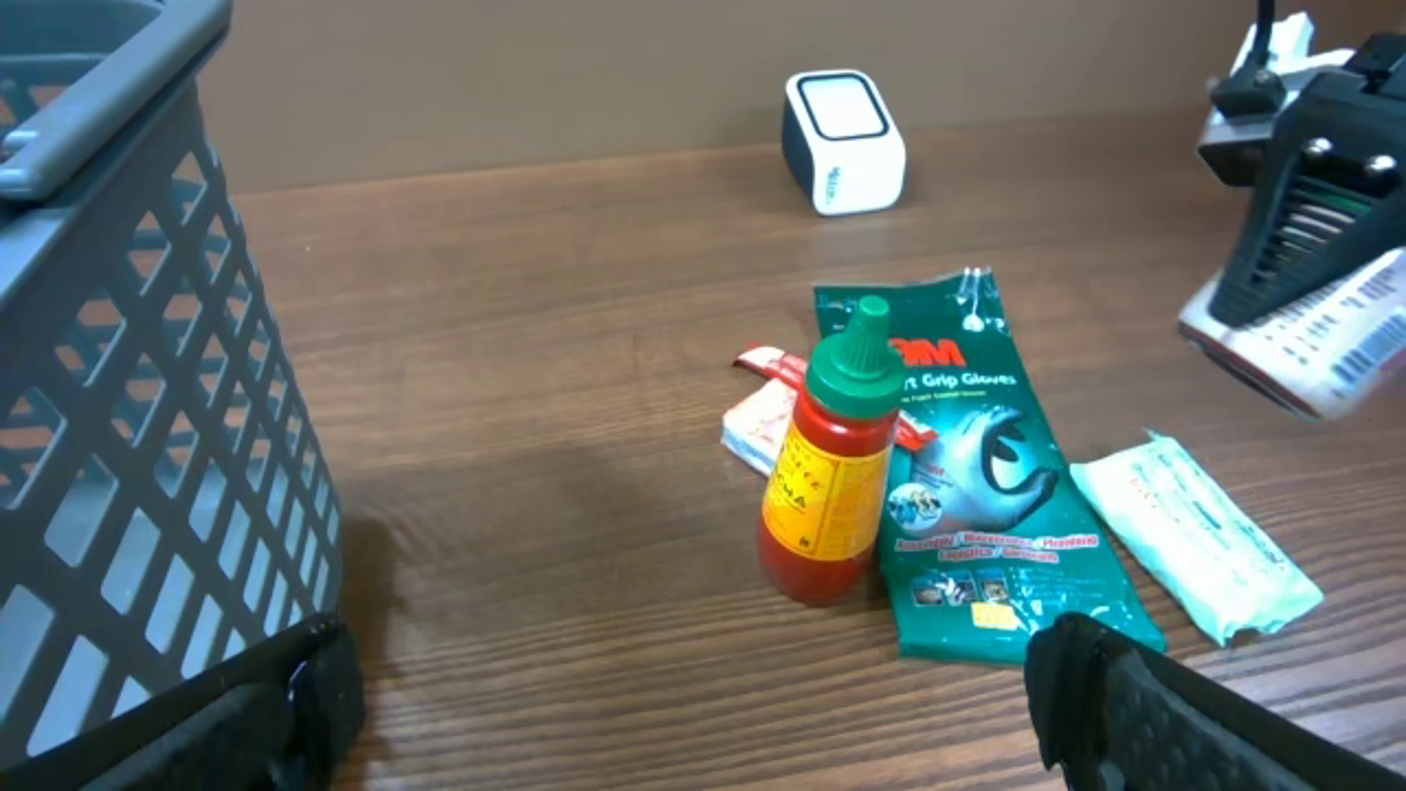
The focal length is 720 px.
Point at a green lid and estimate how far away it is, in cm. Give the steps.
Position in the image: (857, 363)
Opposite edges: (855, 310), (855, 418)
Size in pixels = 418 - 310 = 108 px
Actual size ≈ 4.3 cm
Distance from the camera = focal length × actual size / size in pixels = 720 × 4.3 / 108 = 28.7 cm
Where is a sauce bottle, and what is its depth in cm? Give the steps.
Position in the image: (822, 504)
Opposite edges: (786, 436), (888, 461)
Size in pixels = √((888 - 786)² + (461 - 436)²) = 105 px
Actual size ≈ 4.7 cm
Distance from the camera = focal length × actual size / size in pixels = 720 × 4.7 / 105 = 32.2 cm
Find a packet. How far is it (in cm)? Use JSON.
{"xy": [1209, 552], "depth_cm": 37.6}
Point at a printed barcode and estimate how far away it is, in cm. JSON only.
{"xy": [1354, 359], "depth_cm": 24.3}
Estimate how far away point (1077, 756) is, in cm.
8.9
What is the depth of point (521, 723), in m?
0.34
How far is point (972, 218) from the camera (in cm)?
66.2
